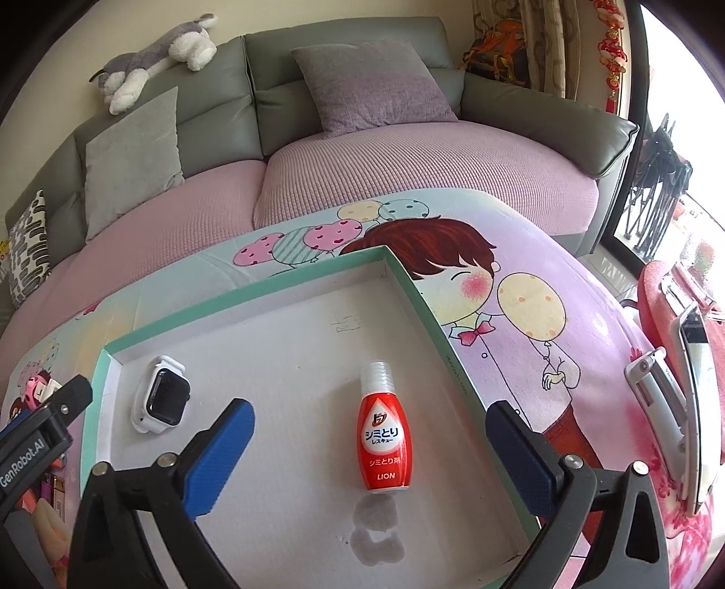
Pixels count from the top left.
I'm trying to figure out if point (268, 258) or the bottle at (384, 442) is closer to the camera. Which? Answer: bottle at (384, 442)
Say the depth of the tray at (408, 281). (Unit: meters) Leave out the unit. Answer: 0.189
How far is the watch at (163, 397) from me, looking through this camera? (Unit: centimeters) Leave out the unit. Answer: 14.9
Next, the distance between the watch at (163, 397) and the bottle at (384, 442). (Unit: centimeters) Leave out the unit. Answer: 14.9
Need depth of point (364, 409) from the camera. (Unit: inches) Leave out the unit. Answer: 5.7
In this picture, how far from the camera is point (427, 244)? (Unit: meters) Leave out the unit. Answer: 0.248
